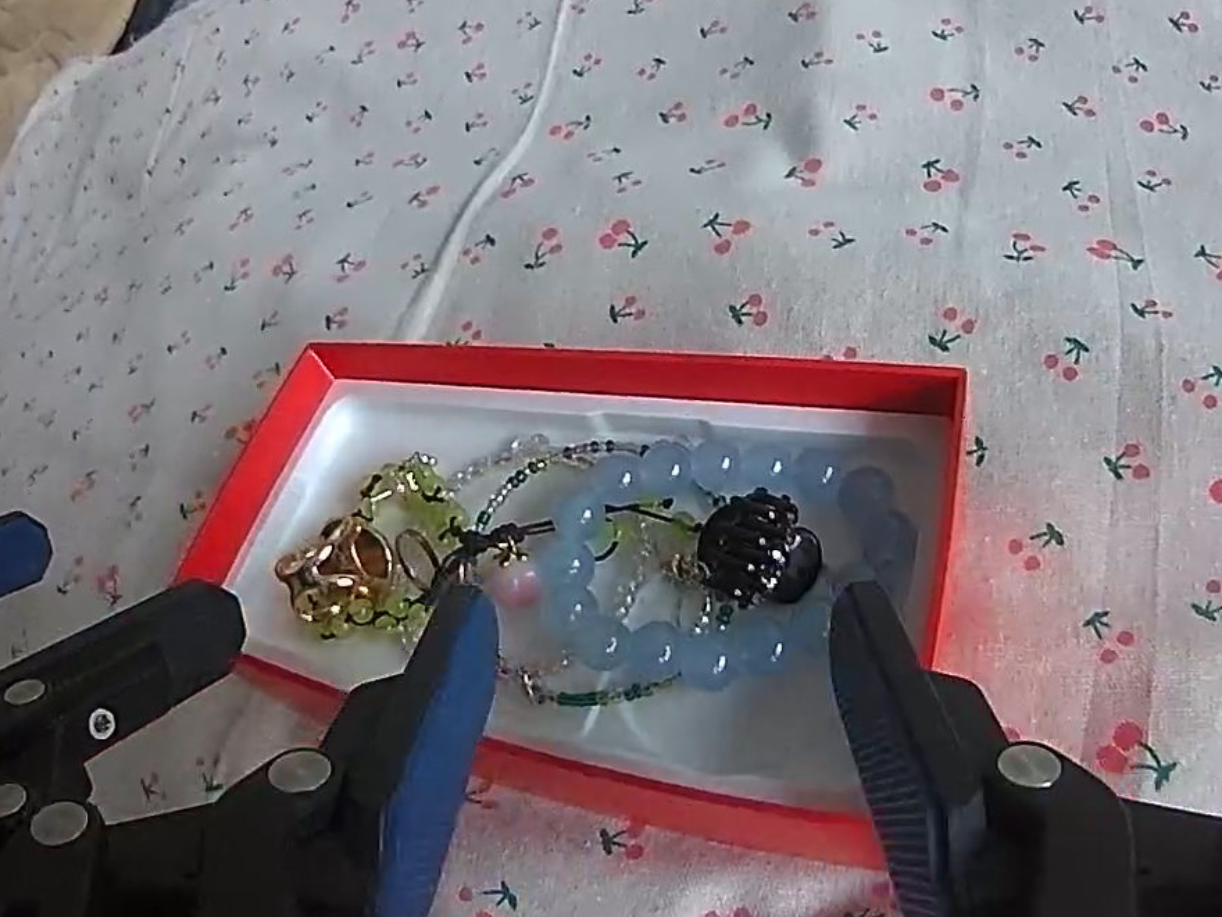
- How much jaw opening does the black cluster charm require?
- About 2.5 cm, judging by the image.
